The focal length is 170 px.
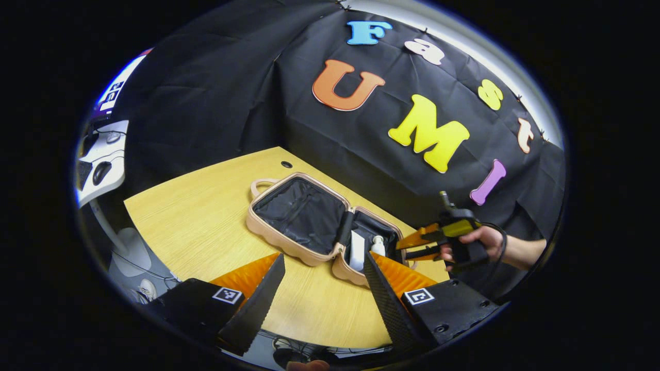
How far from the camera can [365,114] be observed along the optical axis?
0.615 metres

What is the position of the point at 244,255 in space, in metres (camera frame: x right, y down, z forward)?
(-0.158, 0.145, 0.250)

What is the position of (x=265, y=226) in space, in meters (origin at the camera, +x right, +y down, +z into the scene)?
(-0.117, 0.081, 0.277)

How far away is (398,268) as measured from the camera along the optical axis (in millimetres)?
104

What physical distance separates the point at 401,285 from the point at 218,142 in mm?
834

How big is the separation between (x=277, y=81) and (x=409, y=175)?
0.787 m

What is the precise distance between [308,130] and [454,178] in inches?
29.00

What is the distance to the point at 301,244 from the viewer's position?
0.292 m

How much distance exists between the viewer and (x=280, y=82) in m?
0.583

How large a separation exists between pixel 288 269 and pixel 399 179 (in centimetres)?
61.3

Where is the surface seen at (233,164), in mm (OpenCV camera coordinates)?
(-311, -86, 461)

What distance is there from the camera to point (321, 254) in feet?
0.913

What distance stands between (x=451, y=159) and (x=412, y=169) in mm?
209

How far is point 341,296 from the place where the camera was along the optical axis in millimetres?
267

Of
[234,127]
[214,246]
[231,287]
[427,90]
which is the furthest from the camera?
[234,127]

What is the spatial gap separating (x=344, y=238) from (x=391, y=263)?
0.769 ft

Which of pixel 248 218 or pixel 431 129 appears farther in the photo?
pixel 431 129

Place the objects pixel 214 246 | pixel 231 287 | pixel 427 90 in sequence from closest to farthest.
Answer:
1. pixel 231 287
2. pixel 214 246
3. pixel 427 90

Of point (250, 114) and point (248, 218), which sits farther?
point (250, 114)

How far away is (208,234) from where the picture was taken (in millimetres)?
238

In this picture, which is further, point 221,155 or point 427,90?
point 221,155

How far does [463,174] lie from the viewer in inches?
23.02

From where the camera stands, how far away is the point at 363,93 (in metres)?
0.579
